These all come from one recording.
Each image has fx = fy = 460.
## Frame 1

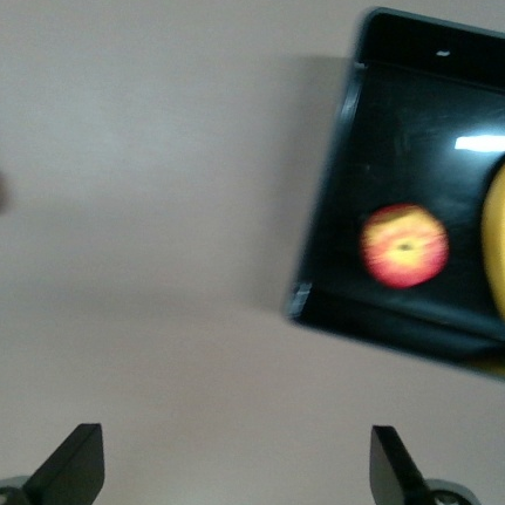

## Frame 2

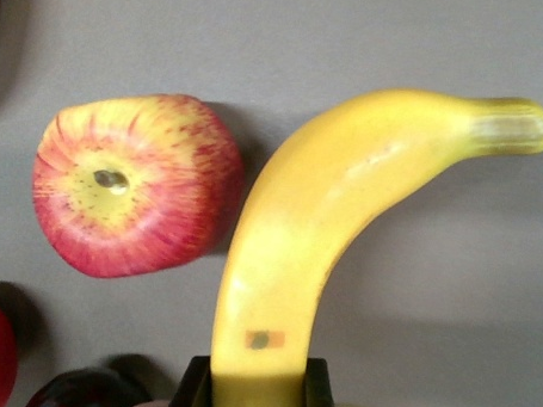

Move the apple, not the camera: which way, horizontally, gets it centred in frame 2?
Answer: right
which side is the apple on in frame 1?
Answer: right
